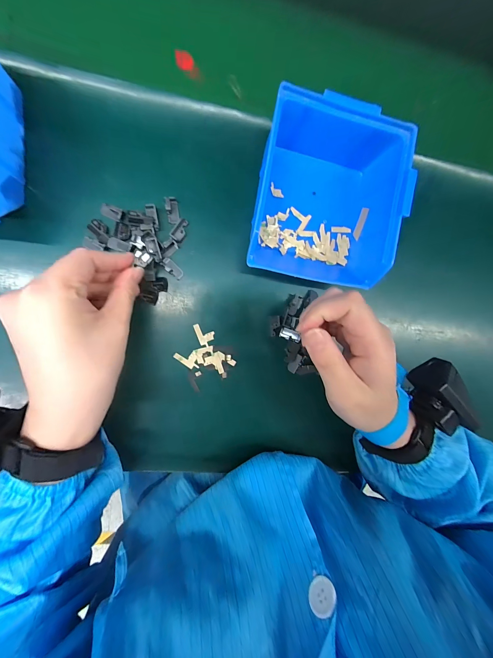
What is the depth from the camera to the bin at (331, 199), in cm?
23.9
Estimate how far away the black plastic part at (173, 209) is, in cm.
24.6
